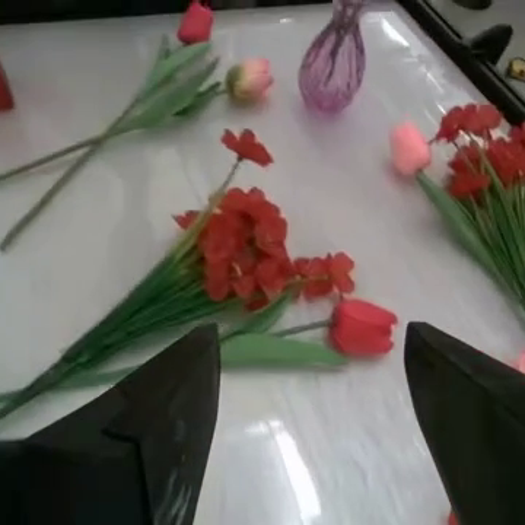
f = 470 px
If the robot grabbed at the view's centre and missed the pink tulip at (410, 145), on which side of the pink tulip at (410, 145) did that attempt land, right or left?
A: left
B: right
Answer: A
Does nudging the pink tulip at (410, 145) toward the left edge of the picture mean closing in on the red clustered-blossom spray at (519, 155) sideways?
A: yes
B: no
Answer: B
Which side of the red clustered-blossom spray needs a block so the red tulip at (365, 321) can't slide sideways into it, left or right, from the camera's view?
A: left
B: right
Answer: A
